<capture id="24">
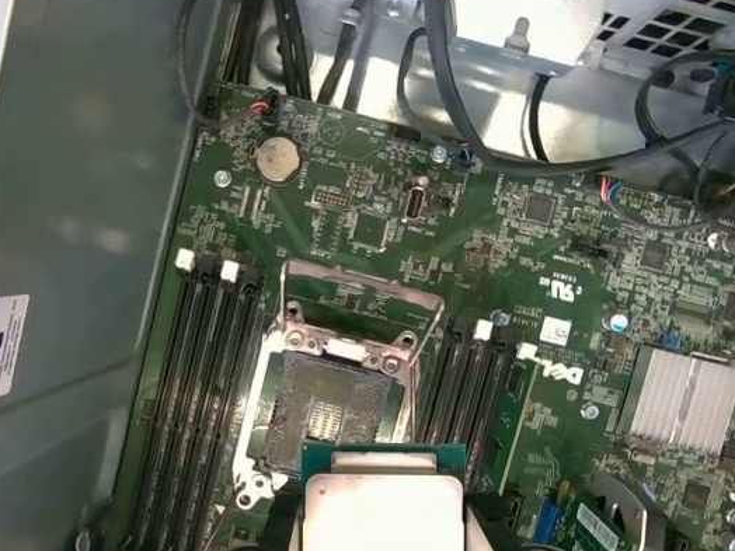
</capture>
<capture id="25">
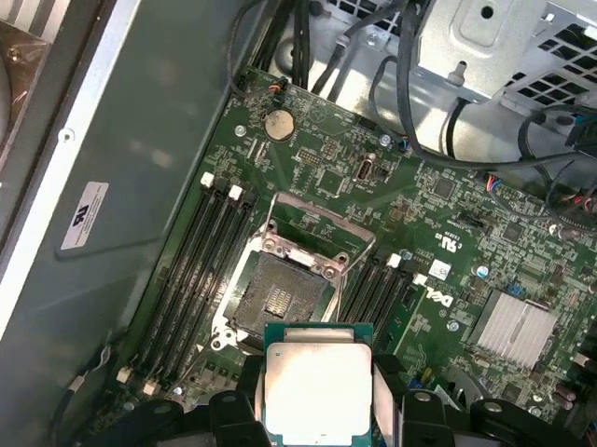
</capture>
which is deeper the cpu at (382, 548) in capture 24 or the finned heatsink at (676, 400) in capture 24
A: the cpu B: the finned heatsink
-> B
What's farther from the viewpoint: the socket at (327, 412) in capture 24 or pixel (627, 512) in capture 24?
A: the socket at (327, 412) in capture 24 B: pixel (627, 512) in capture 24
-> A
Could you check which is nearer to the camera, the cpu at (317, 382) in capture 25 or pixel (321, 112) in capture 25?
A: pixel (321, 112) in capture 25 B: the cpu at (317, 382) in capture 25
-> B
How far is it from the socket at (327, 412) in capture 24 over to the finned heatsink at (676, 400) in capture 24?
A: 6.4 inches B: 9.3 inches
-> A
